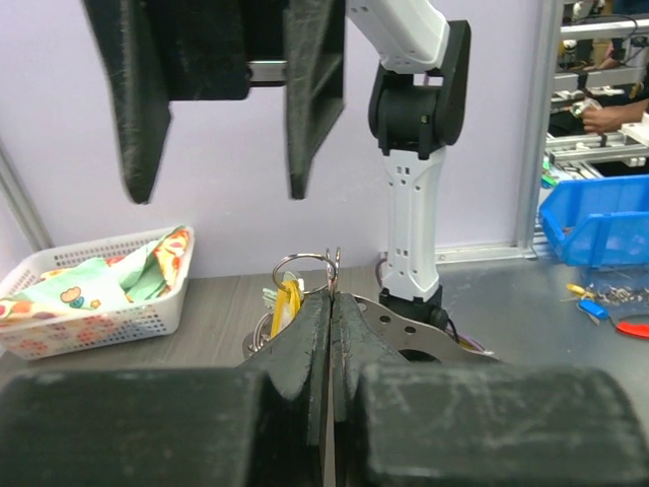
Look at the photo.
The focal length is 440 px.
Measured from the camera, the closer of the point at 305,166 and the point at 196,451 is the point at 196,451.
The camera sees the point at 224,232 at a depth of 93.1 centimetres.
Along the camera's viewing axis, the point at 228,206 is 90.4 centimetres out.
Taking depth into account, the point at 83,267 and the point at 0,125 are 34.1 centimetres apart.
